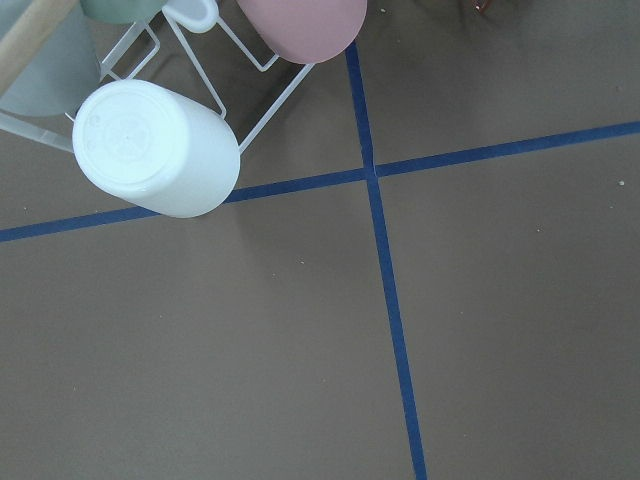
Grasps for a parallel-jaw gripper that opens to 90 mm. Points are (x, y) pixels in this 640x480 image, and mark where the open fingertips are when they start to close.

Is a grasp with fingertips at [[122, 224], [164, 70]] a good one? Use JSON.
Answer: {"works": true}

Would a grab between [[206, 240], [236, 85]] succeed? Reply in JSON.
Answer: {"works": false, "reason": "slips"}

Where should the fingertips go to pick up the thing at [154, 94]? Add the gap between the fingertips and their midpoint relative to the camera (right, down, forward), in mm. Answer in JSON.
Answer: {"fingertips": [[133, 222], [190, 79]], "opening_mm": 82, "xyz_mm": [-85, -49, 249]}

